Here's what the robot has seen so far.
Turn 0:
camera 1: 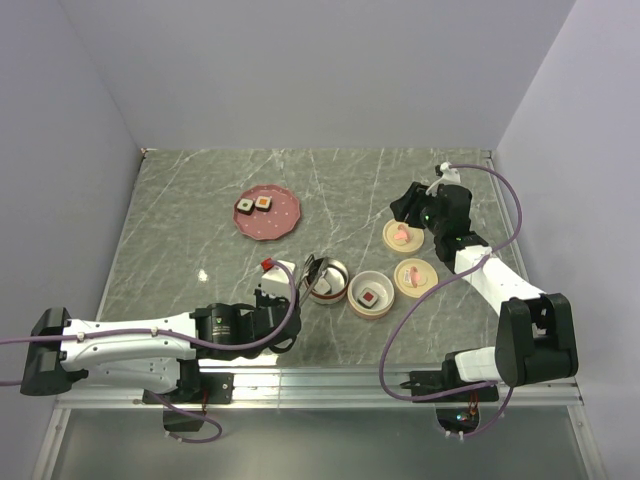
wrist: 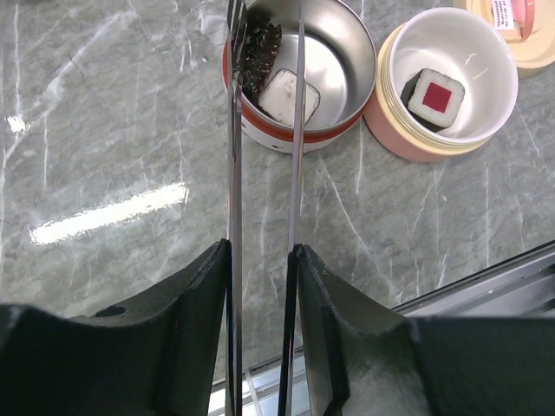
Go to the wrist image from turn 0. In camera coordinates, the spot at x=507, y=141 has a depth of 12.8 inches.
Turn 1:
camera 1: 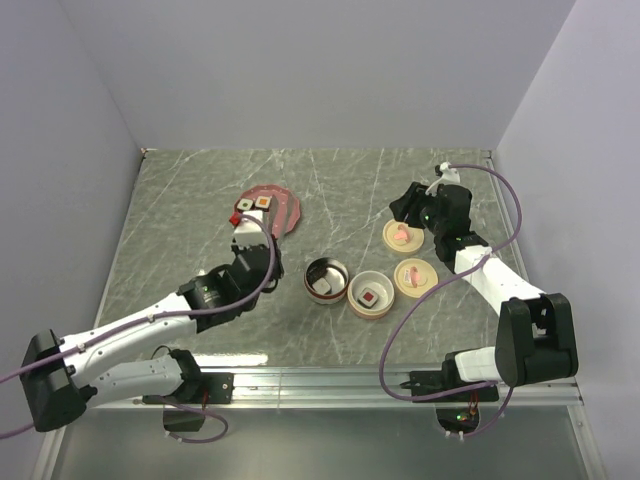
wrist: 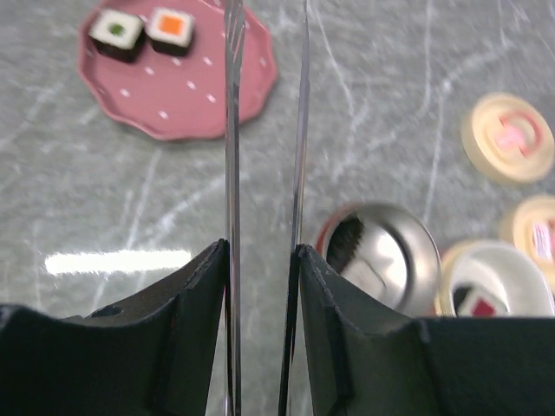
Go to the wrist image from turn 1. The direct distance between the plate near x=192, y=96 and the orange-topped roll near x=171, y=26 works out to 2.8 inches.
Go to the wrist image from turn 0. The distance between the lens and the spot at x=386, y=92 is 10.1 inches.
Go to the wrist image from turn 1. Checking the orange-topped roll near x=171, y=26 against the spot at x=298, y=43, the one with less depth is the orange-topped roll near x=171, y=26.
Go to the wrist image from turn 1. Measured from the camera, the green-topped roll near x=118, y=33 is 12.9 inches away.
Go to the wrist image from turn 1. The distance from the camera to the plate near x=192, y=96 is 13.7 inches.
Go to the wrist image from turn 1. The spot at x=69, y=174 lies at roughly 12.3 inches from the camera.
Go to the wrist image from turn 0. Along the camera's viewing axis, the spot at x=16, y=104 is 10.3 inches out.
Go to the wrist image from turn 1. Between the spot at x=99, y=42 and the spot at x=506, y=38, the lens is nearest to the spot at x=99, y=42.
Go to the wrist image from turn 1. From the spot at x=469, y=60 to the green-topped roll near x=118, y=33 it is 17.1 inches.
